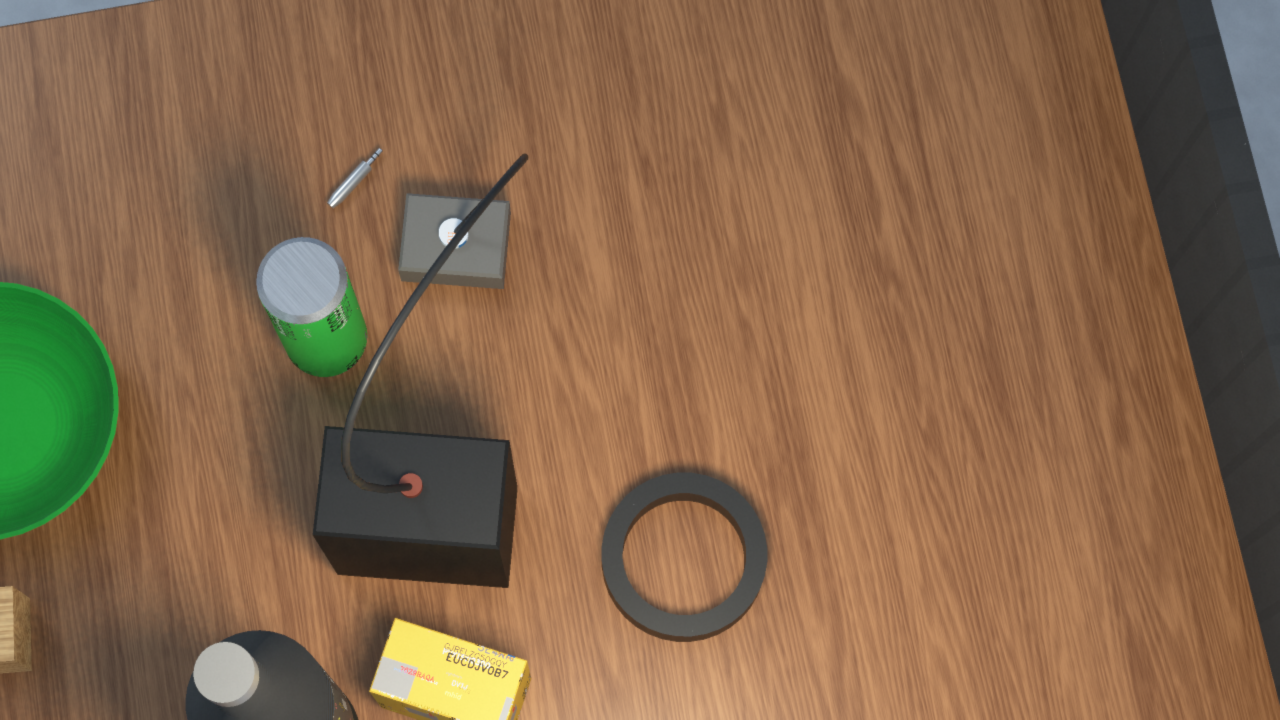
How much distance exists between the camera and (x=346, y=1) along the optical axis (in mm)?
1636

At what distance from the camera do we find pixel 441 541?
1.406 m

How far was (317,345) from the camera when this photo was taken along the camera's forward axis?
4.898ft

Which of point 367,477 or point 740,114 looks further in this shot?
point 740,114

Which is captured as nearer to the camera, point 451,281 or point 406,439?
point 406,439

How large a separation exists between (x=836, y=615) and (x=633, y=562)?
0.427 feet

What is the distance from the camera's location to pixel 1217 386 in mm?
1535

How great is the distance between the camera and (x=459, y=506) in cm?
141.1

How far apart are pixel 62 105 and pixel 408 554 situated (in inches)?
15.98

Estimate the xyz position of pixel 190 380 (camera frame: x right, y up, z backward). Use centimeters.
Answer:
(-28.4, -1.3, -156.9)

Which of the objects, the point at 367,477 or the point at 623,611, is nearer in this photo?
the point at 367,477

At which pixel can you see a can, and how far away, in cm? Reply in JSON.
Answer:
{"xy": [312, 306], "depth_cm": 144.3}

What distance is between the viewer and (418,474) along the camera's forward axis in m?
1.415

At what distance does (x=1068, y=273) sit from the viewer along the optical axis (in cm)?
159.4

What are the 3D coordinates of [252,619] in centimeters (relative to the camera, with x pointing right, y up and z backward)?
(-23.9, -16.0, -153.1)

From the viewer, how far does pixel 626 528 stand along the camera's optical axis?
5.000 ft

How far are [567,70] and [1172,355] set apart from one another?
43.2cm

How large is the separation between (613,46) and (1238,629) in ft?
1.793
